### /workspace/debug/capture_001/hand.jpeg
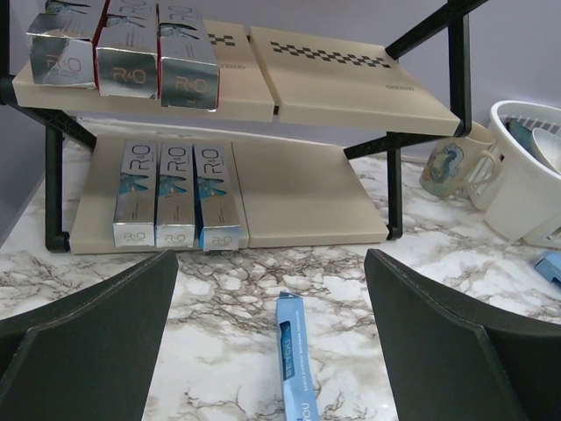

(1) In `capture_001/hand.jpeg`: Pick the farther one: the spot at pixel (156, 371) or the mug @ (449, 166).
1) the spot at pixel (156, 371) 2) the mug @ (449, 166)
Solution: 2
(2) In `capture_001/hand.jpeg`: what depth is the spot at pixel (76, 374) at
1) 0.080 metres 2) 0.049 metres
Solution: 1
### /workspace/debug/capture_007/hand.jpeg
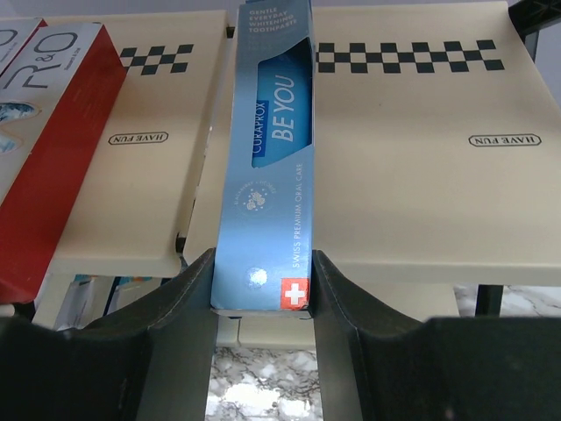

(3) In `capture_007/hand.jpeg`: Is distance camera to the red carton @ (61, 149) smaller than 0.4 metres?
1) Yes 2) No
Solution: 1
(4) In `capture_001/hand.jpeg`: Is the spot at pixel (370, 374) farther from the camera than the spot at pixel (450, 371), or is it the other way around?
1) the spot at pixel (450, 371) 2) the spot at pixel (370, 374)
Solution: 2
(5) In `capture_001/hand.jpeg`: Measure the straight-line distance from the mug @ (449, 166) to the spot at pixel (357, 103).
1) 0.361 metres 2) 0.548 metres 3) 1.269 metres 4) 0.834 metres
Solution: 1
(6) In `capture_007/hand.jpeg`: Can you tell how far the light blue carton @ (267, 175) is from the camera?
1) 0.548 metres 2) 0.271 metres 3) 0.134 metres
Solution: 3
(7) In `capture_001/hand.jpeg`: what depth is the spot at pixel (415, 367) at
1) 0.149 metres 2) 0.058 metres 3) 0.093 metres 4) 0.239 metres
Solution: 3
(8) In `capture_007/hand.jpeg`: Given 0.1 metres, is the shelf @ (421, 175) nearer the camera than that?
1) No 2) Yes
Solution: 1
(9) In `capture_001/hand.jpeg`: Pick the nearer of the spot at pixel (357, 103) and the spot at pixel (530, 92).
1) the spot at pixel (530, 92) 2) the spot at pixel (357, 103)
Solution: 2
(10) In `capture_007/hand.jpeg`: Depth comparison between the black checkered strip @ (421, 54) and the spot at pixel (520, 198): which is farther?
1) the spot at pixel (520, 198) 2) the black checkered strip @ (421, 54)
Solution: 2
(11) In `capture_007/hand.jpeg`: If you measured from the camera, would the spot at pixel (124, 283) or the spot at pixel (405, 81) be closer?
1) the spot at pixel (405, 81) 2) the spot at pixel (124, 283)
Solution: 1
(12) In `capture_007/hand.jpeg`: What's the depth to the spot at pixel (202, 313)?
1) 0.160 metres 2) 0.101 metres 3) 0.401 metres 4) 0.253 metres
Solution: 2
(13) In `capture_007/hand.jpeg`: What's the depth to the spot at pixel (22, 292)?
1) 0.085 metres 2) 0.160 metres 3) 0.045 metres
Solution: 2
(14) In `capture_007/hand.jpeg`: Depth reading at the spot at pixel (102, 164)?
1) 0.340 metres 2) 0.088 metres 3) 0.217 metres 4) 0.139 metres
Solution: 3
